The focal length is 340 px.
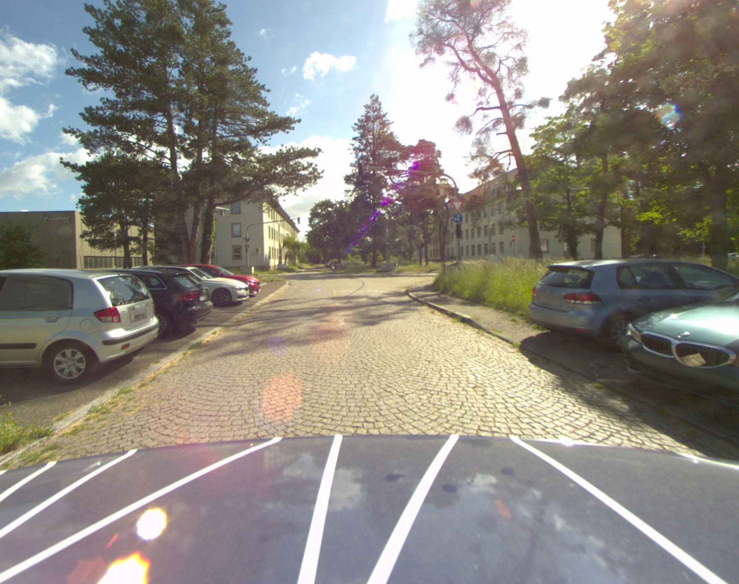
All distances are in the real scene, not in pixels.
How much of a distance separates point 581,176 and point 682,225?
946cm

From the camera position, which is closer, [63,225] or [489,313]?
[489,313]

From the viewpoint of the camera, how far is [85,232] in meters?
42.1

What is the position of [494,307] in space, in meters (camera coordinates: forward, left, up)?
(10.32, -3.54, -0.41)

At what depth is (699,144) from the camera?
8.51m

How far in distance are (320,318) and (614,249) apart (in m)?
63.2

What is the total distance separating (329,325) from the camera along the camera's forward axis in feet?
29.1

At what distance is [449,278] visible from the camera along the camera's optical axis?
51.7 ft

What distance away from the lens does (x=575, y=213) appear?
28.8 meters

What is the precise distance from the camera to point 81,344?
4147mm

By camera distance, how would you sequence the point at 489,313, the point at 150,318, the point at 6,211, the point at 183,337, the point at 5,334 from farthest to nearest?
the point at 6,211 > the point at 489,313 > the point at 183,337 > the point at 150,318 > the point at 5,334

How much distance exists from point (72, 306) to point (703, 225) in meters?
29.2

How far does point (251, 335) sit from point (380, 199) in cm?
4369

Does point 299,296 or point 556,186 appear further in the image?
point 556,186

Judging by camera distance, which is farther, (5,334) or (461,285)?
(461,285)

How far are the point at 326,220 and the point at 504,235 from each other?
31.3 metres

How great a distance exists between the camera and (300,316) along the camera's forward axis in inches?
411

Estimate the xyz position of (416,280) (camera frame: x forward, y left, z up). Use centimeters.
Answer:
(2639, -338, 92)

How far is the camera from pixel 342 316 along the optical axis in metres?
10.1

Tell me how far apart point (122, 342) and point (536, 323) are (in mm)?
6891

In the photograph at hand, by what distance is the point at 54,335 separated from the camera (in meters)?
4.07

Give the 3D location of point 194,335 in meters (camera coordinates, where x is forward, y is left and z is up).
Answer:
(7.88, 4.18, -1.03)

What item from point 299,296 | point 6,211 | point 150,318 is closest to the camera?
point 150,318
